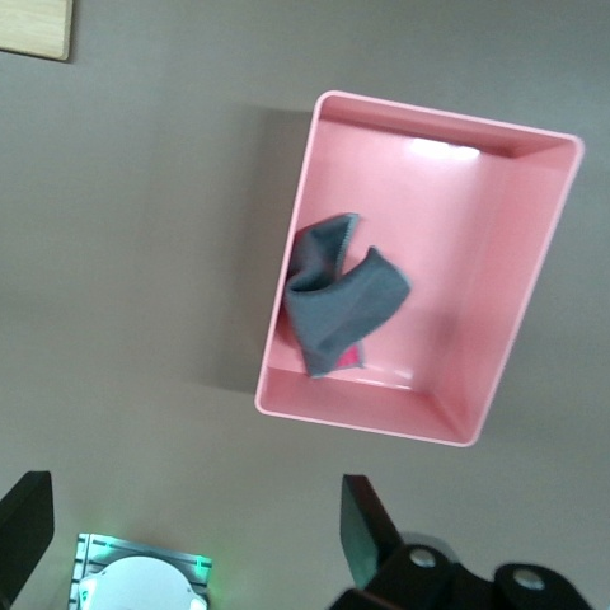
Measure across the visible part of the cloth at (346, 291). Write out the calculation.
Actual span ~ 13.9 cm
Edge pixels: (322, 222), (362, 337)
Apparent span = sqrt((362 - 322)**2 + (337 - 222)**2) = 122 px
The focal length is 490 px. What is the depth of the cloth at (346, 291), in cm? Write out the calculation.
Distance = focal length * actual span / apparent span = 490 * 13.9 / 122 = 55.8 cm
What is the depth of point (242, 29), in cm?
50.1
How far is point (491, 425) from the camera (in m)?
0.624
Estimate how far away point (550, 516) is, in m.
0.660
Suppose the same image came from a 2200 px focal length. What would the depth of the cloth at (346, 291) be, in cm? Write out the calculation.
Distance = focal length * actual span / apparent span = 2200 * 13.9 / 122 = 250.7 cm
